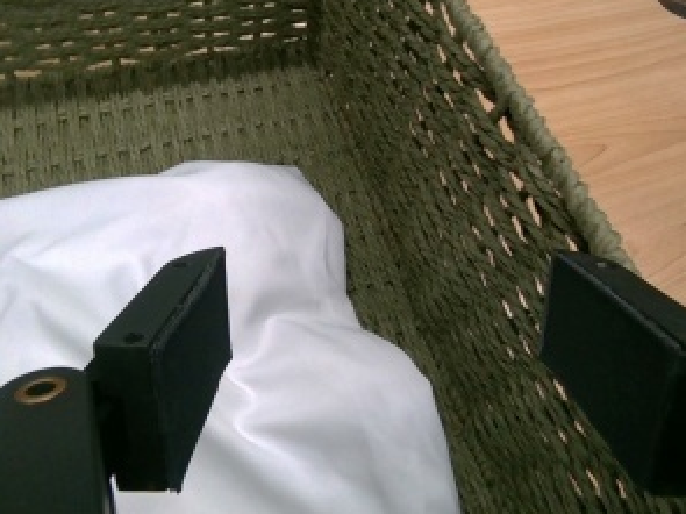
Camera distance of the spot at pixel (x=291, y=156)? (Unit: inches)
10.3 in
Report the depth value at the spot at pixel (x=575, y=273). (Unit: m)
0.088 m
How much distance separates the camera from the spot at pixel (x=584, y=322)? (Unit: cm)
8.6 cm
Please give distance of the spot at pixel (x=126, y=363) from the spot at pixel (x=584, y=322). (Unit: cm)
7.3 cm
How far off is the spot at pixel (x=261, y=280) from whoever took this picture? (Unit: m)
0.197 m
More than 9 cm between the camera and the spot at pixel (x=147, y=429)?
no
